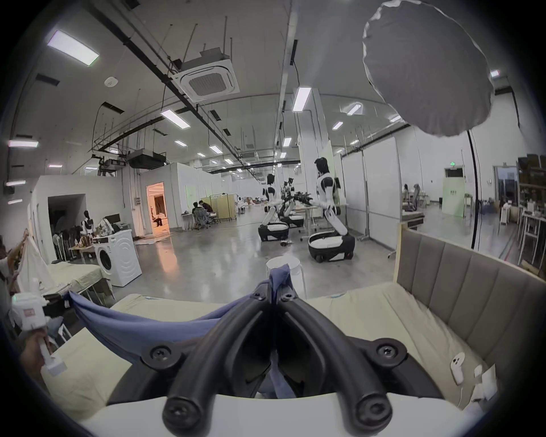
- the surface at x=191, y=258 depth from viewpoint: 312 cm
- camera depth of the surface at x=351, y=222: 368 cm
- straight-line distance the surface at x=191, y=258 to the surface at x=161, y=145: 721 cm
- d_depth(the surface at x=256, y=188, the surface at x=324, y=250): 577 cm
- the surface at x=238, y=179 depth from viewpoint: 790 cm
